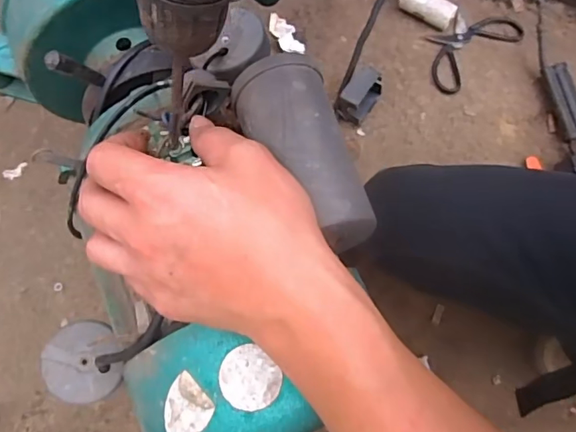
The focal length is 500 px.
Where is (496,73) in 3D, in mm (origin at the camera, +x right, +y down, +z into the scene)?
(360, -246, 903)

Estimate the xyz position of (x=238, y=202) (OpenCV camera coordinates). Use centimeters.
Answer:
(-2.2, -0.6, 22.6)

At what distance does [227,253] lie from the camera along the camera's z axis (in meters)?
0.224

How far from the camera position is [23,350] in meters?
0.756

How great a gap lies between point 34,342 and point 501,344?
72.8 cm

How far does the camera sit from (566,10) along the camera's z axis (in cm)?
95.4

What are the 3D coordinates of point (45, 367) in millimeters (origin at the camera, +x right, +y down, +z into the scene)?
(-158, 99, 318)

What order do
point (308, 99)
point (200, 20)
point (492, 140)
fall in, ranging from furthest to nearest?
point (492, 140) > point (308, 99) > point (200, 20)

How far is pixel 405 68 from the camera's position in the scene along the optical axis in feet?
2.988

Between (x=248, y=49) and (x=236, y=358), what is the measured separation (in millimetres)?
201

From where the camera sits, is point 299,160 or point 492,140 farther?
point 492,140

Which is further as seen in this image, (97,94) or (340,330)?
(97,94)

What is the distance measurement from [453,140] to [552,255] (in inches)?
15.30

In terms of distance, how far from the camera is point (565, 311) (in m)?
0.501

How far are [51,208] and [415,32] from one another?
2.342ft

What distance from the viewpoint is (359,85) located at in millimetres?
831

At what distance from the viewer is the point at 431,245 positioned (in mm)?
573

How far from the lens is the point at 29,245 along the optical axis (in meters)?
0.813

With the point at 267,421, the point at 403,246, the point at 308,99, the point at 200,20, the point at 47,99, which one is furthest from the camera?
the point at 403,246

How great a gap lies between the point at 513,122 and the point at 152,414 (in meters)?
0.807

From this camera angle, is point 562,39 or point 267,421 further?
point 562,39

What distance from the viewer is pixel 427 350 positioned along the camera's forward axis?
2.534 feet

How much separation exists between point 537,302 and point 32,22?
0.513m
